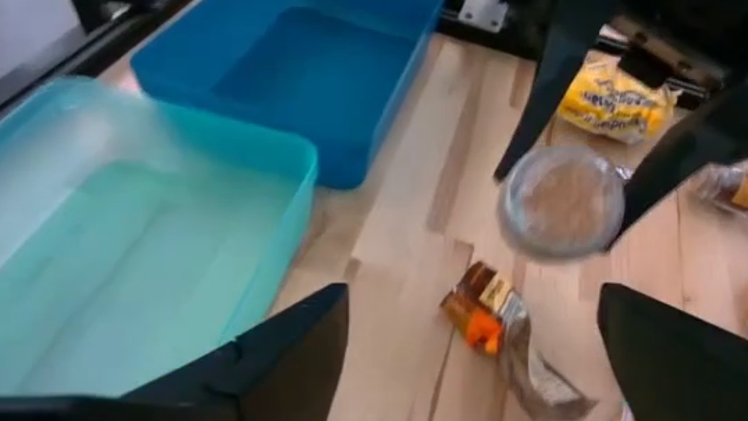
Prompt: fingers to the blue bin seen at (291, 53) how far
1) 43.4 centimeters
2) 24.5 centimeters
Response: 1

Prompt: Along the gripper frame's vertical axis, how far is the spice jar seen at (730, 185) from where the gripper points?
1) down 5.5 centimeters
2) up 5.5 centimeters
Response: 1

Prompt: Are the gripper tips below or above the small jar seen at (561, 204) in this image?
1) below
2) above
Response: 1

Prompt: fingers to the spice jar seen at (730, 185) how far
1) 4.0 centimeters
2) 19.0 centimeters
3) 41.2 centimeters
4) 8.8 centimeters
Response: 3

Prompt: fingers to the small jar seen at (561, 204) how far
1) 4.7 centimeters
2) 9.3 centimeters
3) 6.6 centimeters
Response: 1

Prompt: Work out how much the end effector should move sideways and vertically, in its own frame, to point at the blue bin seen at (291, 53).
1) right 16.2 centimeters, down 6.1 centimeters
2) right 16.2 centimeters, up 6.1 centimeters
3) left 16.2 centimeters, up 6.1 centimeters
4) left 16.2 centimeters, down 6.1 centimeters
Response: 3

